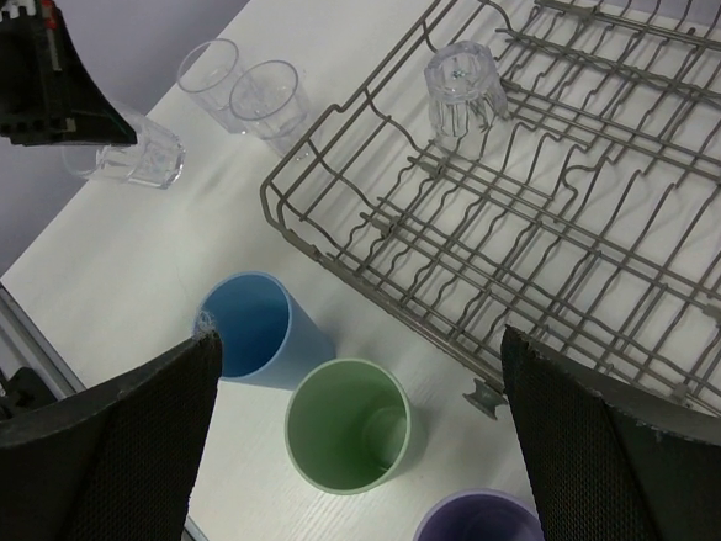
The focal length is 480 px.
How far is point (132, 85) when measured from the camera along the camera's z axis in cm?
73.4

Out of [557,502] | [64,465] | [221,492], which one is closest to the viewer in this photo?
[64,465]

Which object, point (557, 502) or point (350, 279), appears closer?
point (557, 502)

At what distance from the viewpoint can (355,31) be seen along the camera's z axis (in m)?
0.645

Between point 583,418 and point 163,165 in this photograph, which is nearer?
point 583,418

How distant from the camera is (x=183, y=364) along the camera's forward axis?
119mm

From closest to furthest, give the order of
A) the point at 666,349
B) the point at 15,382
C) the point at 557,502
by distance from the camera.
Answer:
the point at 557,502, the point at 666,349, the point at 15,382

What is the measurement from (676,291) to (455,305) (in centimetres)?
18.3

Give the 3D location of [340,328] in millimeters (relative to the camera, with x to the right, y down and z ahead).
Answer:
(-19, 58, 480)

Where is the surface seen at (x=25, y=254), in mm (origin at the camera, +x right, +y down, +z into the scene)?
(-470, -22, 674)

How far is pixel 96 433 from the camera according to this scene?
81 mm

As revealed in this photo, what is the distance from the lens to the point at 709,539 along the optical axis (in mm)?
61

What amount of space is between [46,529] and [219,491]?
0.429 m

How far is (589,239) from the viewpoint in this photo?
0.438 m

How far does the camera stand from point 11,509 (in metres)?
0.062

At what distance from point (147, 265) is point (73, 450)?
22.19 inches

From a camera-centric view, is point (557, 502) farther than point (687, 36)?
No

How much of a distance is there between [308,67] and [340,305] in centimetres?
34.8

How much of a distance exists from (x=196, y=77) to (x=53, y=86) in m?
0.267

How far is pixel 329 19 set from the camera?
2.204 ft

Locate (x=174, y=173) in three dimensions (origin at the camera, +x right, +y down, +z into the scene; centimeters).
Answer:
(-20.6, -10.8, 53.4)

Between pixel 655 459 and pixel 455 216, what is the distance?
429mm

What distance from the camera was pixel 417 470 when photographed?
40.6 cm
